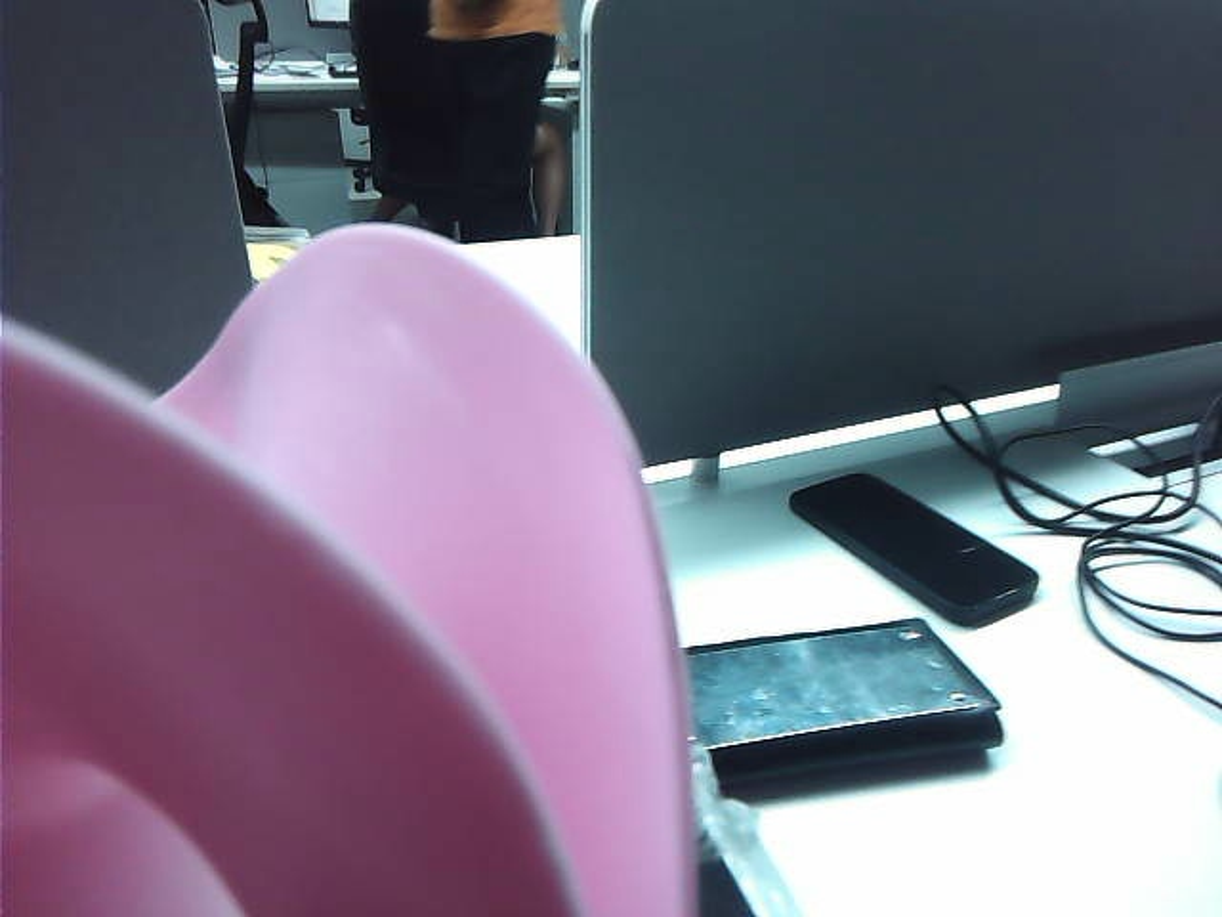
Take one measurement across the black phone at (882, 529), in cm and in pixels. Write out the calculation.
Real size ≈ 16.6 cm
Opposite edges: (809, 487), (1017, 609)
Size in the image = √((1017 − 809)² + (609 − 487)²) = 241 px
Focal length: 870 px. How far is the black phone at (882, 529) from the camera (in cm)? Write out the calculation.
Depth = focal length × real size ÷ size in the image = 870 × 16.6 ÷ 241 = 59.9 cm
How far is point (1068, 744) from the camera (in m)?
0.444
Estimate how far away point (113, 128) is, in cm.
41.8
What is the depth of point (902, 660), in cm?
45.3
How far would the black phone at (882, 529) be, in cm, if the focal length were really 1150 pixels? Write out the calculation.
Depth = focal length × real size ÷ size in the image = 1150 × 16.6 ÷ 241 = 79.2 cm
